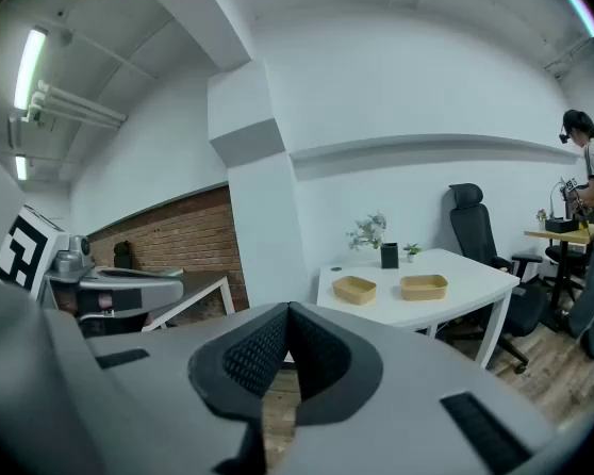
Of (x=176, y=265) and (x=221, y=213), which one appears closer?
(x=221, y=213)

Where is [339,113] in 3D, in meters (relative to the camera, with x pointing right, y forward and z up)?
(0.267, 0.807, 0.750)

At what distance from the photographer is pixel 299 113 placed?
0.840 meters

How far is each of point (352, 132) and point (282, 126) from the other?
422 mm

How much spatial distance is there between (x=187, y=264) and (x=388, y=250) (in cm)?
157.8

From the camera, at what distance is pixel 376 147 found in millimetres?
944

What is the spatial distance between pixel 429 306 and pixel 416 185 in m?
0.867

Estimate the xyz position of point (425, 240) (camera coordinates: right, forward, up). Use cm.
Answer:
(89.6, 97.0, -3.4)

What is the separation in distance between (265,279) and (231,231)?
19.31 inches

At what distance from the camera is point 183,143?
100.7 cm

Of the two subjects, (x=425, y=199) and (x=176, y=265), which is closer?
(x=425, y=199)

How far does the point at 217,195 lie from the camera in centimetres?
117.4

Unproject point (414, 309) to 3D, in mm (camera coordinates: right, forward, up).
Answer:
(368, 429, -230)

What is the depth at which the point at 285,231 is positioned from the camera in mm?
922

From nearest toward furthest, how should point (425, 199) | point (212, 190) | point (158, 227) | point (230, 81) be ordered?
point (230, 81) < point (425, 199) < point (212, 190) < point (158, 227)

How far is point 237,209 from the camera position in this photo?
0.956 meters

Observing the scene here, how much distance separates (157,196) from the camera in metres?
1.115

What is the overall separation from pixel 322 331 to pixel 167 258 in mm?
1829

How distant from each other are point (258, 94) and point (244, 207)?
674mm

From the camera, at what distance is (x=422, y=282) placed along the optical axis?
541mm

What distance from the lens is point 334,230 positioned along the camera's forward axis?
3.475 feet

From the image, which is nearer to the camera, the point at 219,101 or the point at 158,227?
the point at 219,101

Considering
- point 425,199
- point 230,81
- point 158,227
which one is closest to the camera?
point 230,81
